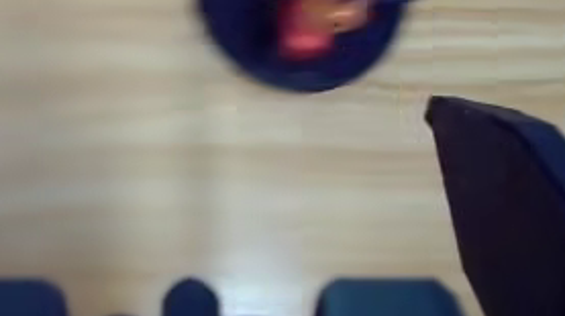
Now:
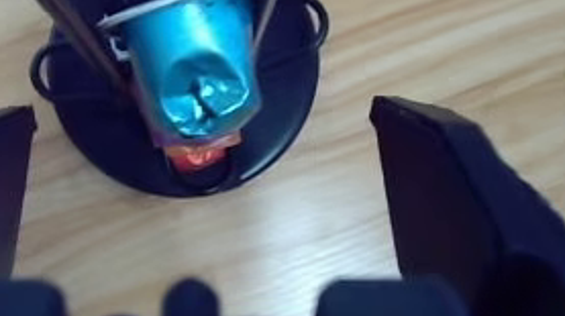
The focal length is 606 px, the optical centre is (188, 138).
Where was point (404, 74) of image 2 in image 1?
[466, 54]
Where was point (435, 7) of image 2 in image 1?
[502, 13]
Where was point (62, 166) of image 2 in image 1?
[184, 32]
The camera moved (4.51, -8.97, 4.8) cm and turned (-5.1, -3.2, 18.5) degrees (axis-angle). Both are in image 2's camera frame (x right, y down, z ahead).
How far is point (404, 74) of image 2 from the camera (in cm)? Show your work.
Same point in image 1: (466, 54)
Lens distortion: small
With the camera's turn undone = (466, 54) rotated by (5.1, 3.2, -18.5) degrees = (462, -98)
Shift in y = -98 − 74 = -172 px
Pixels from centre = -98 − 138 = -236 px
Depth = (focal length × move down − pixels from centre × move ahead) / shift = (606 × (-8.97) − (-236) × 4.8) / (-172) = (-5435.82 − (-1132.8)) / (-172) = -4303.02 / (-172) = 25.0 cm
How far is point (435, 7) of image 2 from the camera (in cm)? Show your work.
Same point in image 1: (502, 13)
Lens distortion: small
With the camera's turn undone = (502, 13) rotated by (5.1, 3.2, -18.5) degrees = (487, -154)
Shift in y = -154 − 7 = -161 px
Pixels from centre = -154 − 138 = -292 px
Depth = (focal length × move down − pixels from centre × move ahead) / shift = (606 × (-8.97) − (-292) × 4.8) / (-161) = (-5435.82 − (-1401.6)) / (-161) = -4034.22 / (-161) = 25.1 cm
